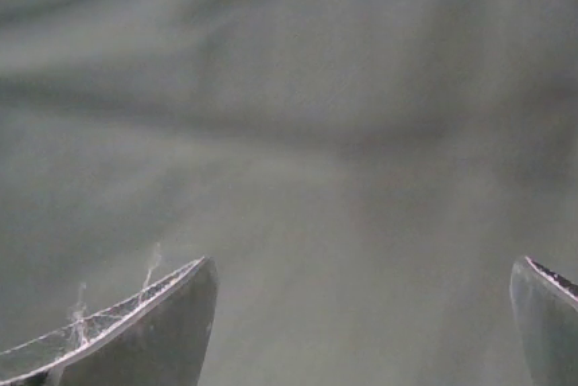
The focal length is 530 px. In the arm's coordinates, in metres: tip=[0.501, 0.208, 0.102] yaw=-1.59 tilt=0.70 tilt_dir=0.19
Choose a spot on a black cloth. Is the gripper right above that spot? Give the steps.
Black cloth: at (363, 110)
Where the gripper would land: (394, 215)
Offset right in the image ≈ -0.013 m
Offset up in the image ≈ 0.044 m
Image right, in the arm's axes = (cos(yaw), sin(yaw)) = (cos(-1.59), sin(-1.59)) = (-0.019, -1.000)
Image up, in the arm's axes = (-sin(yaw), cos(yaw)) = (1.000, -0.019)
Move = offset right · image right + offset up · image up = -0.013 · (-0.019, -1.000) + 0.044 · (1.000, -0.019) = (0.044, 0.012) m
Target = tip + move = (0.501, 0.208) + (0.044, 0.012) = (0.545, 0.220) m
Distance to move = √(0.044² + 0.012²) = 0.046 m
Lined up (within 0.02 m)? 0.046 ≥ 0.02, so no
